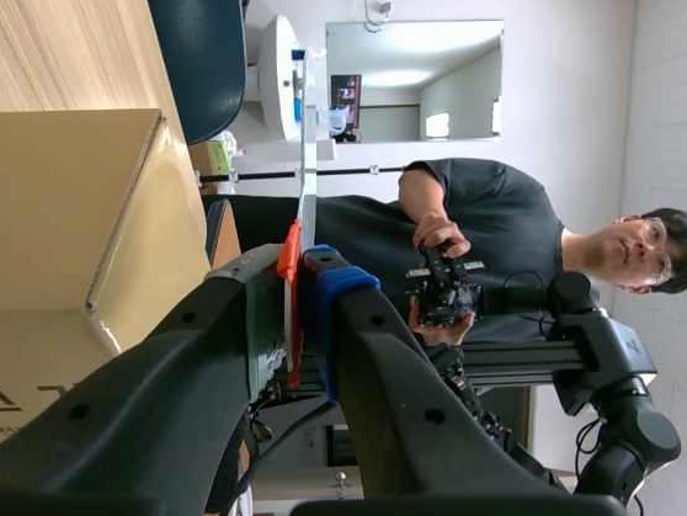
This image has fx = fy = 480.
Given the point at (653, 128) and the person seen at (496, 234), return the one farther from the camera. the point at (653, 128)
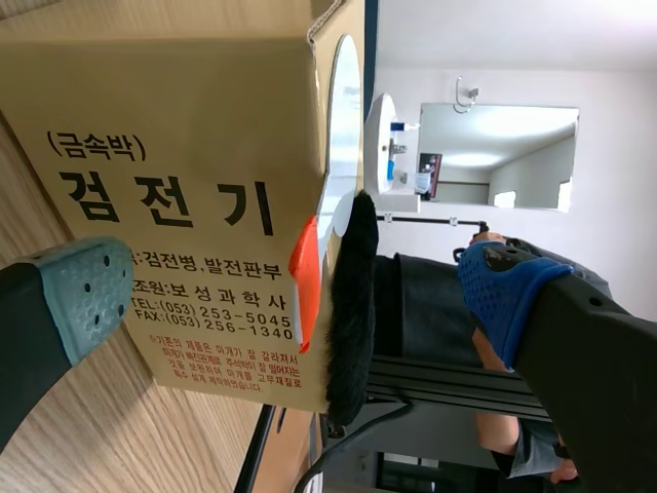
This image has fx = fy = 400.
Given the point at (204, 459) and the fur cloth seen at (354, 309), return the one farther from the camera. the point at (204, 459)
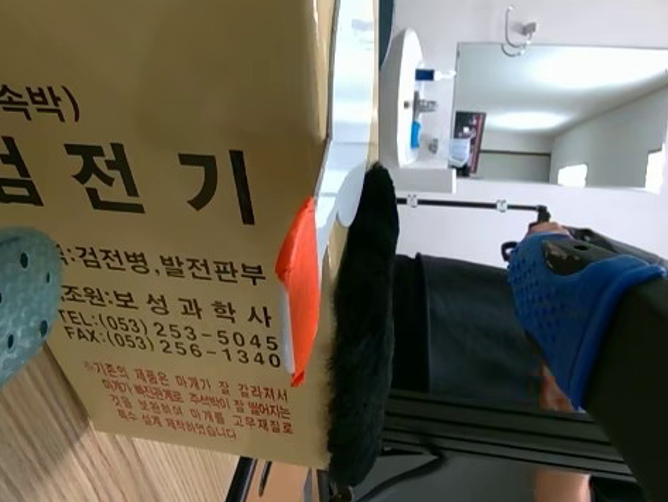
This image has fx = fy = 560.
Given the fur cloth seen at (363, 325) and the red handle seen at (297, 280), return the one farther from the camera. the fur cloth
